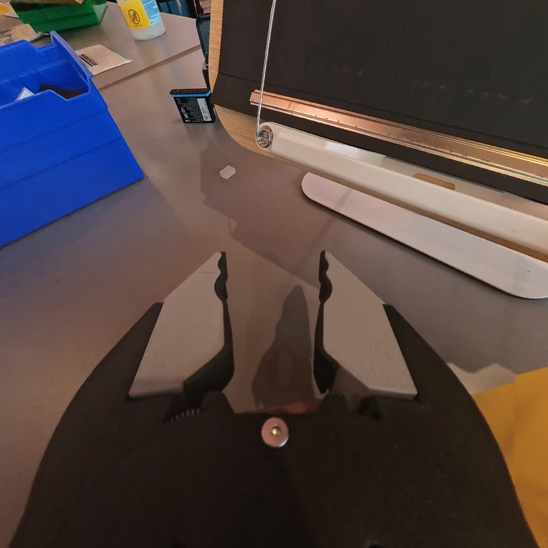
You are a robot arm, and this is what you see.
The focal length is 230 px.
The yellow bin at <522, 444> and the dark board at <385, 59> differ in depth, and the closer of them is the yellow bin.
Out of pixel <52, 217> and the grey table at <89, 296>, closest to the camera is the grey table at <89, 296>.
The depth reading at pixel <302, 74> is 13 centimetres.
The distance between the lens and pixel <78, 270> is 22 centimetres.
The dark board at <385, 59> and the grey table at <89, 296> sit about 27 centimetres from each other.
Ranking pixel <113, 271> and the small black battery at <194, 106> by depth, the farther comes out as the small black battery at <194, 106>.
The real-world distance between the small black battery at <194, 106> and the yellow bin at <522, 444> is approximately 43 centimetres.
